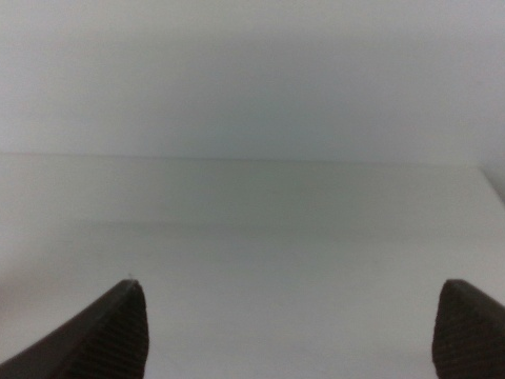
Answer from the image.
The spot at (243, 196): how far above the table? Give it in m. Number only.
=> 0.000
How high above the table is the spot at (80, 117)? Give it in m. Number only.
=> 0.041
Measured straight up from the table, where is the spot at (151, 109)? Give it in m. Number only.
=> 0.059
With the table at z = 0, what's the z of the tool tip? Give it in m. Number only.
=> 0.193
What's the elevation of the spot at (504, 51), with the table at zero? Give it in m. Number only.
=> 0.153
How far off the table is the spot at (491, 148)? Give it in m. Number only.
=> 0.030
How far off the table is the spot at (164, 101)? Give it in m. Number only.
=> 0.071
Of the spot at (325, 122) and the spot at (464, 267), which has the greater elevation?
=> spot at (325, 122)
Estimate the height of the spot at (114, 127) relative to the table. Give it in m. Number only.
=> 0.029
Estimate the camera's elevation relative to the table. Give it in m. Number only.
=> 0.278
